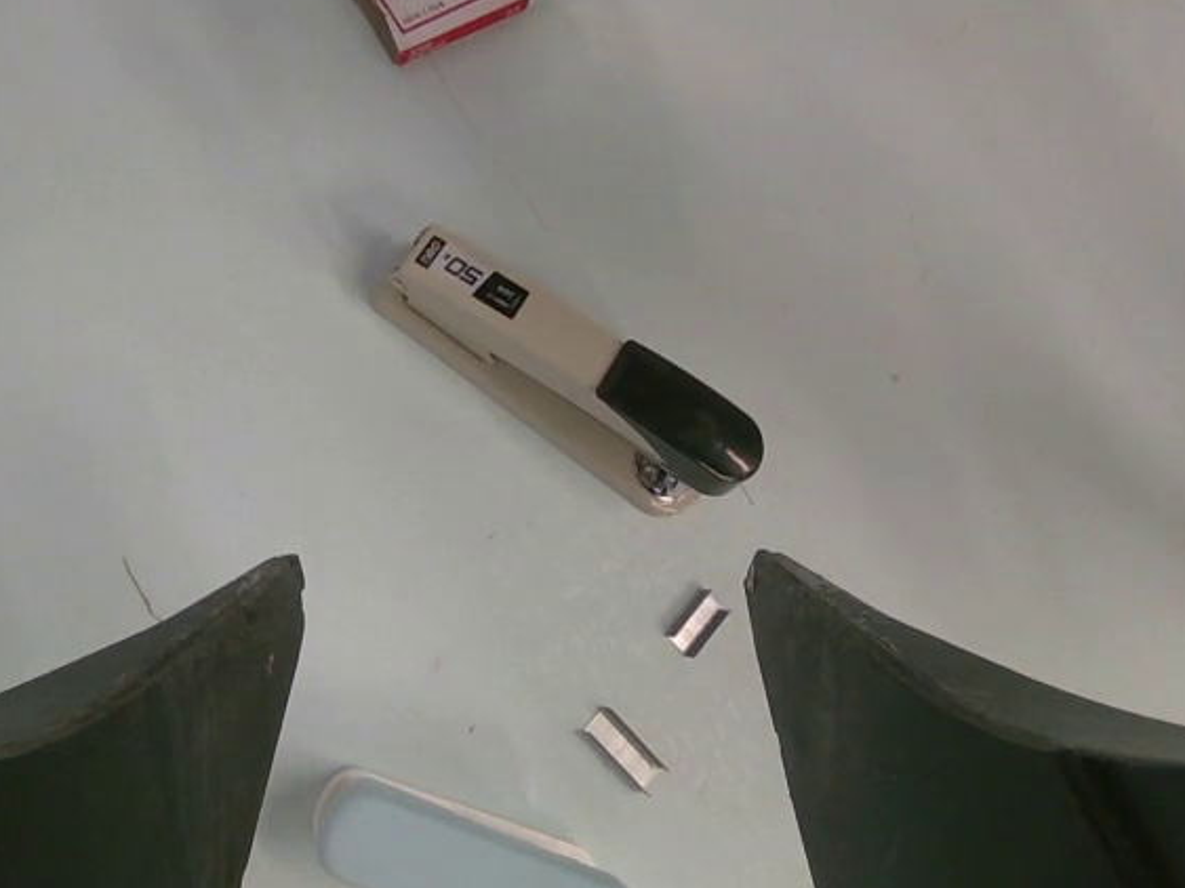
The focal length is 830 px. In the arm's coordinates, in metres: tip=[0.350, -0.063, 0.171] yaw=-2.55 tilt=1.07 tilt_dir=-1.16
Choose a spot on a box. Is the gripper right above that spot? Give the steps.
Box: at (426, 1)
Going straight down, the gripper lands at: (389, 577)
Gap right in the image: about 0.007 m
Gap up in the image: about 0.224 m
Image right, in the arm's axes = (cos(yaw), sin(yaw)) = (cos(-2.55), sin(-2.55)) = (-0.830, -0.558)
Image up, in the arm's axes = (-sin(yaw), cos(yaw)) = (0.558, -0.830)
Move = gap right * image right + gap up * image up = 0.007 * (-0.830, -0.558) + 0.224 * (0.558, -0.830) = (0.119, -0.190) m
New position = tip + move = (0.350, -0.063) + (0.119, -0.190) = (0.469, -0.253) m
Length of the move = sqrt(0.119^2 + (-0.190)^2) = 0.224 m
Lined up (within 0.02 m)? 0.224 >= 0.02, so no
